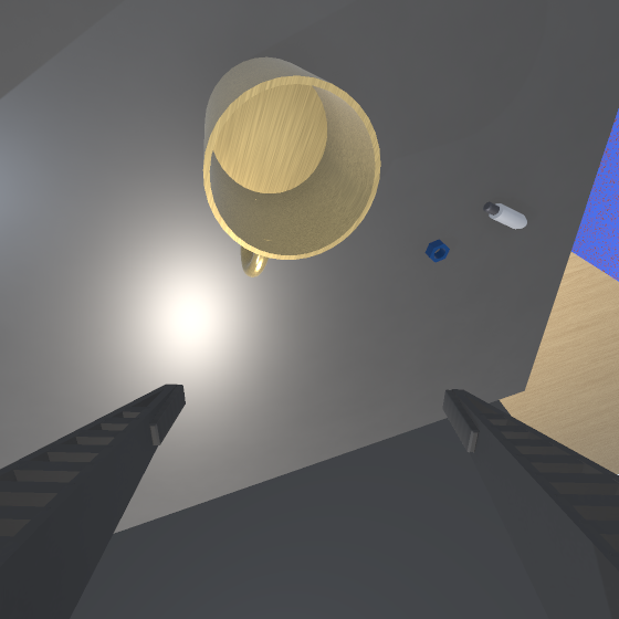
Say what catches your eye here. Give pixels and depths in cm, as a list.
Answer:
- nut [440, 253]: 35.4 cm
- plug [505, 216]: 32.9 cm
- mug [286, 161]: 26.3 cm

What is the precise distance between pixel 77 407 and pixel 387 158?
1.366 feet

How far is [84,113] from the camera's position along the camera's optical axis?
0.721 feet

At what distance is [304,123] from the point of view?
0.248 m

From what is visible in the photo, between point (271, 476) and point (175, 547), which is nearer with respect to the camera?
point (271, 476)

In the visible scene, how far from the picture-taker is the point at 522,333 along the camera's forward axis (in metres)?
0.489

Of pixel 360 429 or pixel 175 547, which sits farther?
pixel 175 547

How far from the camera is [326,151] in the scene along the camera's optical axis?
259 millimetres

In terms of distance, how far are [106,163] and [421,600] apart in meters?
0.720

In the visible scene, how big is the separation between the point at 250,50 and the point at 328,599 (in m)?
0.747

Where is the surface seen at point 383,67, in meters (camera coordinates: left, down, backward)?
(-0.052, -0.171, -0.241)

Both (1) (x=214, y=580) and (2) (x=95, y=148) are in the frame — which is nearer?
(2) (x=95, y=148)

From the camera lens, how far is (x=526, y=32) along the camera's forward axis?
0.809 feet

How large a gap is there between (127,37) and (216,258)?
0.157 metres

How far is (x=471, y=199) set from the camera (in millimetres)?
327

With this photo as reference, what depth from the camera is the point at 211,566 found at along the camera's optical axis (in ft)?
2.129

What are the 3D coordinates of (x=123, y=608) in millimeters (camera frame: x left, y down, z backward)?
(347, 558, -635)

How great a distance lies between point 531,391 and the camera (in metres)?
2.058
